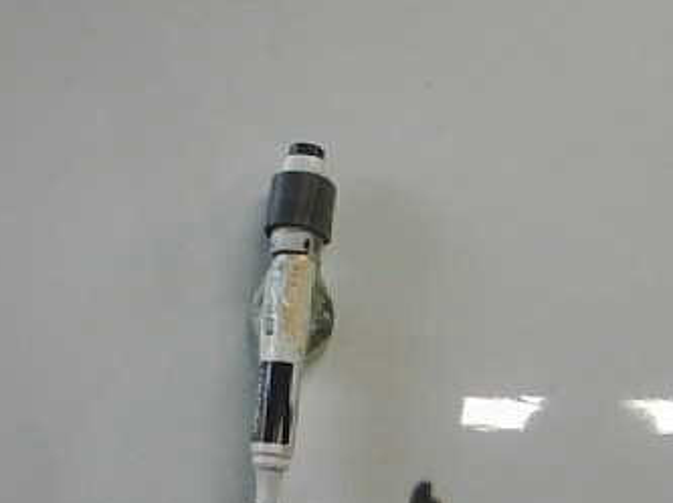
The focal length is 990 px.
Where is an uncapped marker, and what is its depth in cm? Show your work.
Location: (287, 346)
Edge pixels: (289, 464), (299, 143)
Size in the image = sqrt((299 - 289)**2 + (464 - 143)**2) = 321 px
True size ~ 10.8 cm
Depth = focal length * true size / size in the image = 990 * 10.8 / 321 = 33.3 cm
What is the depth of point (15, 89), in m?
0.384
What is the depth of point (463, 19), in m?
0.393
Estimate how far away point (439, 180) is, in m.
0.383
